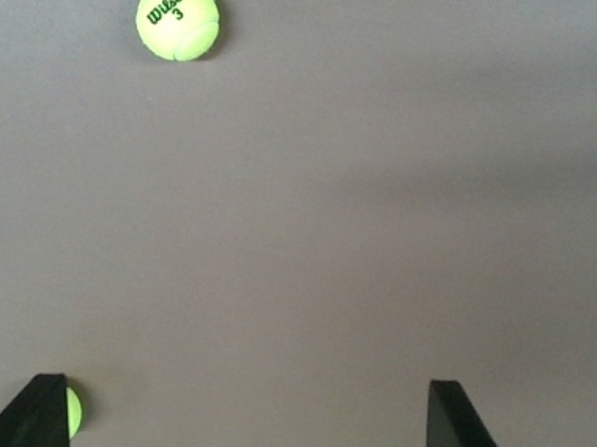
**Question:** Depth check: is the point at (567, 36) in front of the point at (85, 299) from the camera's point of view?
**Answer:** yes

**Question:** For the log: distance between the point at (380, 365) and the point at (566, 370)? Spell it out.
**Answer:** twenty centimetres

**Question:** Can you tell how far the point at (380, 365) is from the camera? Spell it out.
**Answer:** sixty-five centimetres

